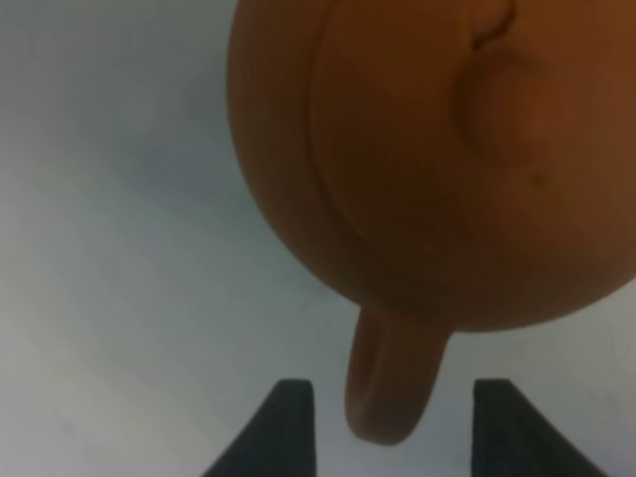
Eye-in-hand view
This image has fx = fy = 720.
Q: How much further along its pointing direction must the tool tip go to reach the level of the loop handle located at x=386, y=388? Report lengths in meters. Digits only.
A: 0.006
